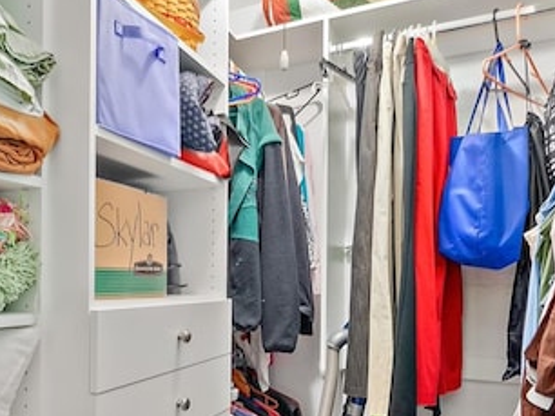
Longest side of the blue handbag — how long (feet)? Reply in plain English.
The length of the blue handbag is about 1.7 feet.
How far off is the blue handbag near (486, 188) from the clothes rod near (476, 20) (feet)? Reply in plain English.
Measured point to point, the clothes rod near (476, 20) and the blue handbag near (486, 188) are 1.5 feet apart.
